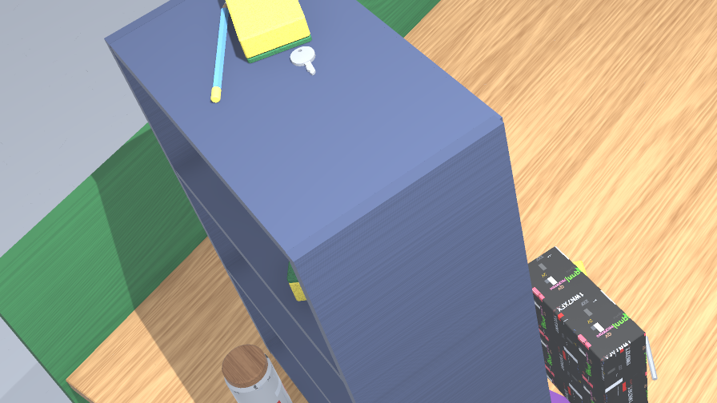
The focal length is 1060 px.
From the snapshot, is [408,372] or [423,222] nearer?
[423,222]

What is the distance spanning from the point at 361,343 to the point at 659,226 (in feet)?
2.371

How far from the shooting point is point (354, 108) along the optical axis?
3.142ft

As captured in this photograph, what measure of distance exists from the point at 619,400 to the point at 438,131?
52.4cm

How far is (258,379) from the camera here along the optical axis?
4.479 ft

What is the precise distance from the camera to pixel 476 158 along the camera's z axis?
911mm

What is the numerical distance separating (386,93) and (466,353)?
0.296m

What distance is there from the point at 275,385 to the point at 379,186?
587 millimetres

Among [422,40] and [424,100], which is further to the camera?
[422,40]

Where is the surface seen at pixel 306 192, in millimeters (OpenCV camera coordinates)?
(-44, -8, 903)

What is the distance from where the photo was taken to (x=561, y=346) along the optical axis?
4.240ft

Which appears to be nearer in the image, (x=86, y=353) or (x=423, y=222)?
(x=423, y=222)

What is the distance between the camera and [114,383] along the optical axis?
157.6 cm

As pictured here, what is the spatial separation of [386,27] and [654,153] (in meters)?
0.753

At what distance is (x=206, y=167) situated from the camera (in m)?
1.238

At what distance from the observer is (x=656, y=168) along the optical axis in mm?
1612

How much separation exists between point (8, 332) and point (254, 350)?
1.618 m

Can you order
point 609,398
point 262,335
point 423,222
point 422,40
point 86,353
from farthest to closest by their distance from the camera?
point 422,40 > point 86,353 > point 262,335 > point 609,398 > point 423,222

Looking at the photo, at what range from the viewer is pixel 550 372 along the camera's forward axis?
1.393m

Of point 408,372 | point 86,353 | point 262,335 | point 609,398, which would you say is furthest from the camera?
point 86,353

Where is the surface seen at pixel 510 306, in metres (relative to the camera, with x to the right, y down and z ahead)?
(0.156, 0.107, 1.082)

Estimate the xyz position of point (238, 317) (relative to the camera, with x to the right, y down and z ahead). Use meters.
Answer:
(-0.181, 0.176, 1.604)

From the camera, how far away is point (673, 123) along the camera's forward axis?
1663 mm
